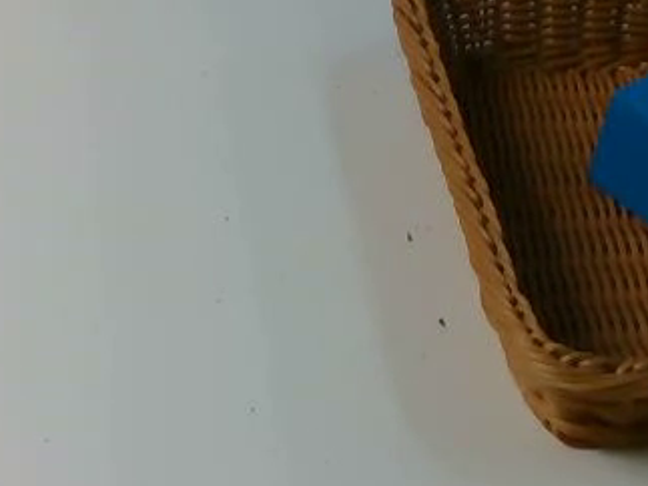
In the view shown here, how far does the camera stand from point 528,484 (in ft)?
1.575

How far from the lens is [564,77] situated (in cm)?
65.9

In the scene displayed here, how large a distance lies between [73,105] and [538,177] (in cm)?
23.6

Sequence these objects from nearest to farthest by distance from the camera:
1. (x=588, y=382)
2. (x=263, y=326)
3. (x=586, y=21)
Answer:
(x=588, y=382), (x=263, y=326), (x=586, y=21)

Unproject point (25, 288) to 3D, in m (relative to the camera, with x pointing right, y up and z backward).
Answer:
(-0.131, -0.020, -0.537)

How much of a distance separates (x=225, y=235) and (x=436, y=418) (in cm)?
13.8

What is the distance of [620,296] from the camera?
542 millimetres

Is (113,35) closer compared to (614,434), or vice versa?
(614,434)

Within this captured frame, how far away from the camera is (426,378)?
20.31 inches

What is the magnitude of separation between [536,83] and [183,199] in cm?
19.9

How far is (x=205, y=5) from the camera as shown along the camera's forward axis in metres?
0.710

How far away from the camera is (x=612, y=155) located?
573 mm

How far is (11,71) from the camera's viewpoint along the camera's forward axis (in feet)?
2.138

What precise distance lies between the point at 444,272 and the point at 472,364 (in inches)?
2.20

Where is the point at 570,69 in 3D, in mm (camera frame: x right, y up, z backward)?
(128, 90, -664)

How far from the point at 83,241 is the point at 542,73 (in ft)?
0.852

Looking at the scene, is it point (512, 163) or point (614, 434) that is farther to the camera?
point (512, 163)

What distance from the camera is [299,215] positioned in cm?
58.4

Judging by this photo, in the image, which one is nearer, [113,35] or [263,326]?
[263,326]

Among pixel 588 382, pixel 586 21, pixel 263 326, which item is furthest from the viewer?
pixel 586 21

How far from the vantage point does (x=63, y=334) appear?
519 mm

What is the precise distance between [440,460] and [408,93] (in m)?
0.242

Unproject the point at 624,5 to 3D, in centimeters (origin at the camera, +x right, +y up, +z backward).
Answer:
(15.3, 12.0, -65.5)
